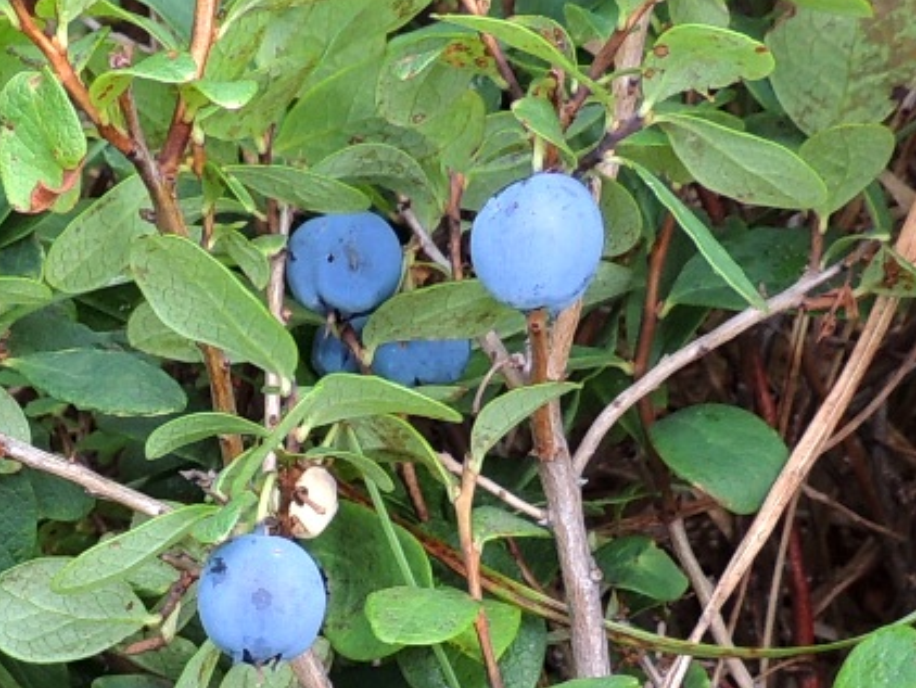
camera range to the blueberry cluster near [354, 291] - 9.1 in
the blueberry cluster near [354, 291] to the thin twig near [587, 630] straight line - 1.4 in
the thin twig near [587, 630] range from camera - 9.1 in
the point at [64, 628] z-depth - 8.6 in
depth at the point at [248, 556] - 8.0 in
